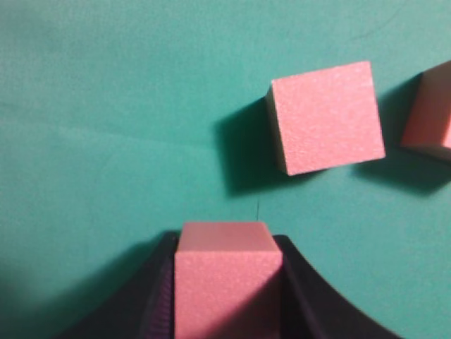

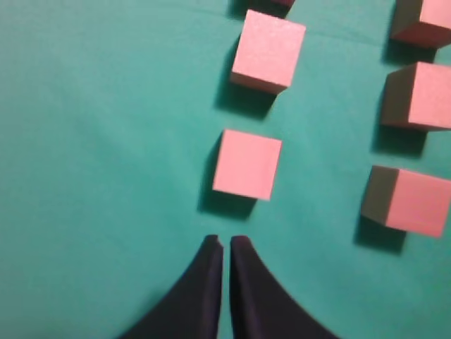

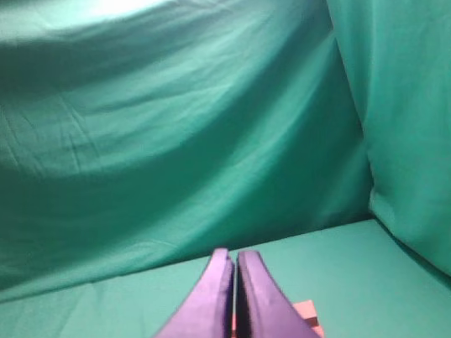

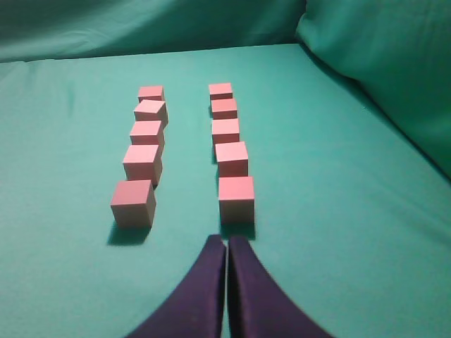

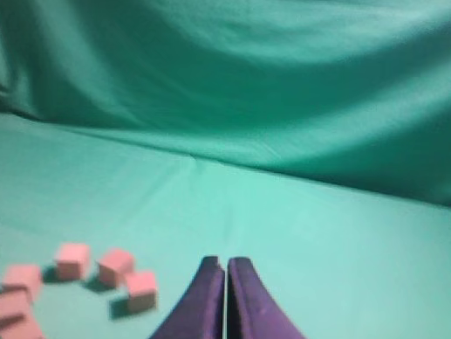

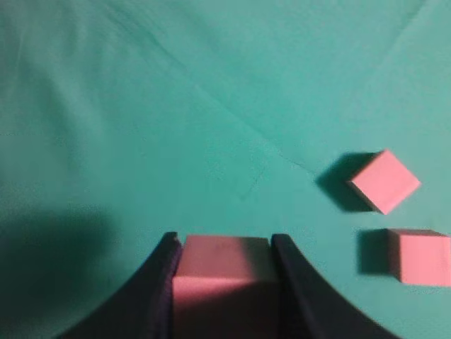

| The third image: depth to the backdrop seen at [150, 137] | 67.5cm. |
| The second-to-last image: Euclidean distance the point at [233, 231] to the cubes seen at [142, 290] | 18.2cm. |
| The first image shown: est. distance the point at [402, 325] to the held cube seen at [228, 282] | 8.8cm. |
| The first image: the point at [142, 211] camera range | 14.3cm. |
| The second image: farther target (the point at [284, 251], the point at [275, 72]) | The point at [284, 251]. |
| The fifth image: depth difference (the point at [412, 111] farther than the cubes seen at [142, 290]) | 20.5cm. |
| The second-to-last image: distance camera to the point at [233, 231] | 60.2cm. |
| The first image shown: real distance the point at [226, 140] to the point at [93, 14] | 7.5cm. |
